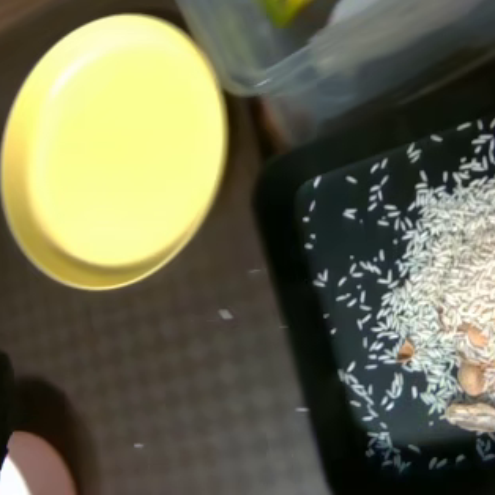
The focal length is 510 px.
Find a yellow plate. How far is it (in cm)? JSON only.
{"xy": [117, 130], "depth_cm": 35.4}
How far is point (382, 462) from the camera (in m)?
0.27
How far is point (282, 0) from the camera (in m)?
0.31
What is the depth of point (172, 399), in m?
0.32
